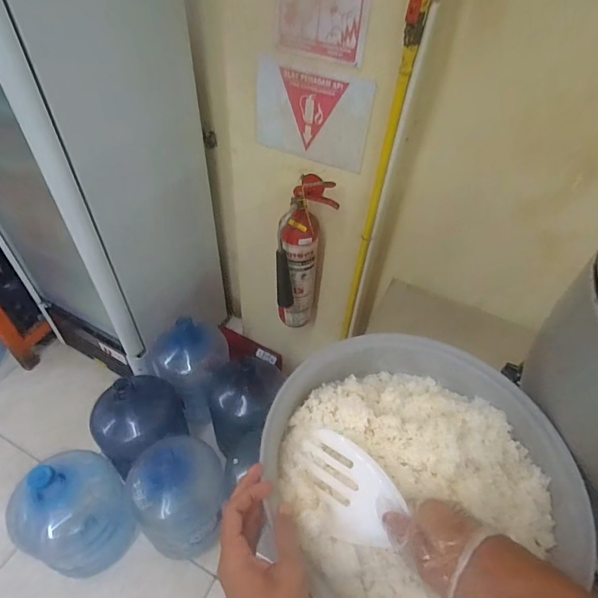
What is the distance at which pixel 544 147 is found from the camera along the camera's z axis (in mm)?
953

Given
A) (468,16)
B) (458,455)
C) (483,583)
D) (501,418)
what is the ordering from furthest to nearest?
(468,16), (501,418), (458,455), (483,583)

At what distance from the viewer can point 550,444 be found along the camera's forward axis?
472mm

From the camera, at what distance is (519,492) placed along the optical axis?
450 millimetres

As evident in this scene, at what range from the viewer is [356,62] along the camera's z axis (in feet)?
2.736

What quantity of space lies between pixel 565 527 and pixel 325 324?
1.044 m

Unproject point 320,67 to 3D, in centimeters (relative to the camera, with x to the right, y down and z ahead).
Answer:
(4.7, -50.7, 87.3)

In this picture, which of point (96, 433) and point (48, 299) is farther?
point (48, 299)

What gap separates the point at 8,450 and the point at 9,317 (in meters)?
0.509

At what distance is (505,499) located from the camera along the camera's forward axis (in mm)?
452

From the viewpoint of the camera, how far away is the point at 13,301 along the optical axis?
163.2 cm

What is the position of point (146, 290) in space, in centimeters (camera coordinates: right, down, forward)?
(-51.6, -2.7, 134.5)

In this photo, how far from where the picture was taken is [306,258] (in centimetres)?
110.5

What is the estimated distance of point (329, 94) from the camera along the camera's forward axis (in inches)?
35.19

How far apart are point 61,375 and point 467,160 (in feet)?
5.681

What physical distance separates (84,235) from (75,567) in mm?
972

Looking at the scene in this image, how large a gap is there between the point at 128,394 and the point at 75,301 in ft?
1.402

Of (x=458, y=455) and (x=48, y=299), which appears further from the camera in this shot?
(x=48, y=299)

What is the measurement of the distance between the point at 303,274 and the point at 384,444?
729mm

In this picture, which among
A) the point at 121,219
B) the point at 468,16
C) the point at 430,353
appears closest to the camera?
the point at 430,353

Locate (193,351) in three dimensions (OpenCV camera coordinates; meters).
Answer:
(-0.372, 0.187, 1.408)

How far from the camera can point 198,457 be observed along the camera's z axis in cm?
118.9

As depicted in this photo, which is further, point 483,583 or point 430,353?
point 430,353
